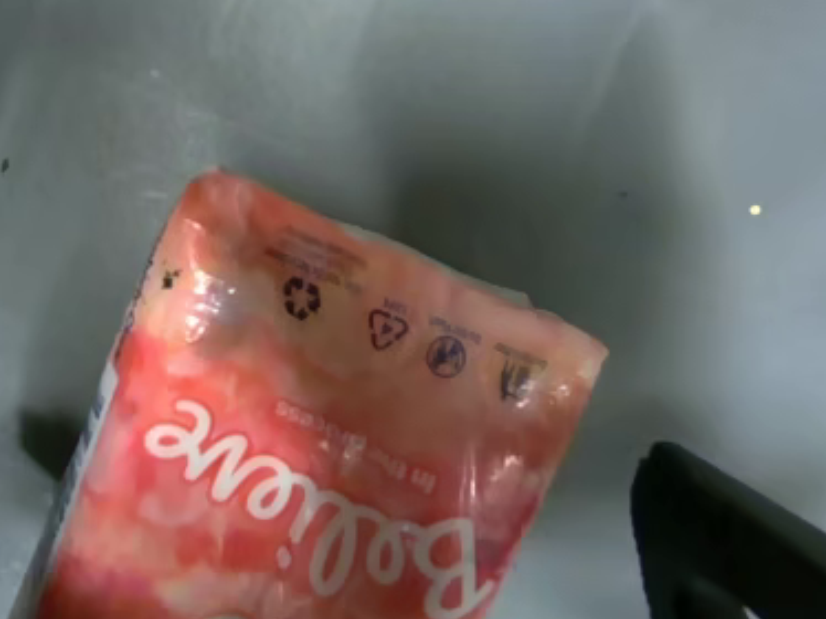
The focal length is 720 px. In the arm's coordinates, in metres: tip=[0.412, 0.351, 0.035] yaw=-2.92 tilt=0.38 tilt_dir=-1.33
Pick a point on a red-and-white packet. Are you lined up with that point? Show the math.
Red-and-white packet: pixel (365, 394)
Spot straight below the gripper: (306, 447)
Error right in the image ≈ 0.006 m
Error up in the image ≈ 0.019 m
Image right, in the arm's axes = (cos(yaw), sin(yaw)) = (cos(-2.92), sin(-2.92)) = (-0.976, -0.220)
Image up, in the arm's axes = (-sin(yaw), cos(yaw)) = (0.220, -0.976)
Move = error right · image right + error up · image up = 0.006 · (-0.976, -0.220) + 0.019 · (0.220, -0.976) = (-0.002, -0.020) m
New position = tip + move = (0.412, 0.351) + (-0.002, -0.020) = (0.410, 0.331) m
Length of the move = √((-0.002)² + (-0.020)²) = 0.02010 m
Lined up (within 0.02 m)? 0.02010 ≥ 0.02, so no
